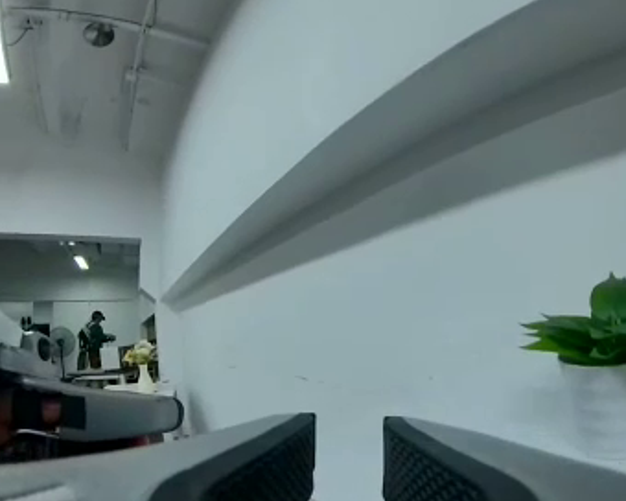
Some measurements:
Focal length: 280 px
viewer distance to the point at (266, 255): 103.1 cm
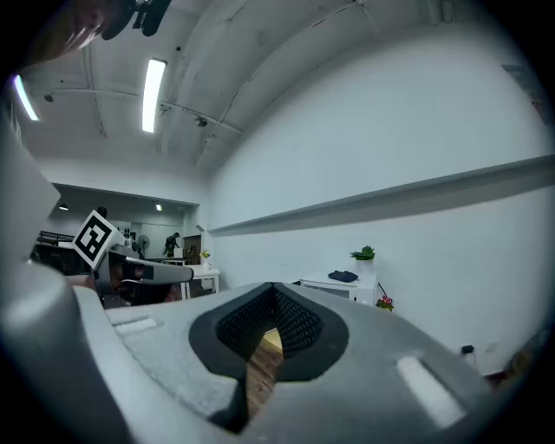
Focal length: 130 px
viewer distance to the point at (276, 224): 144.0 cm
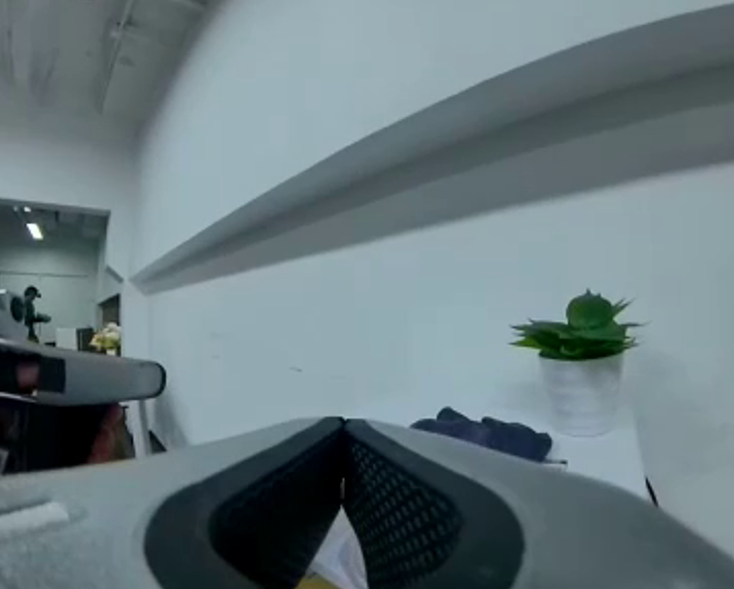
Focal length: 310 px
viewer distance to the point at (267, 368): 104.7 cm
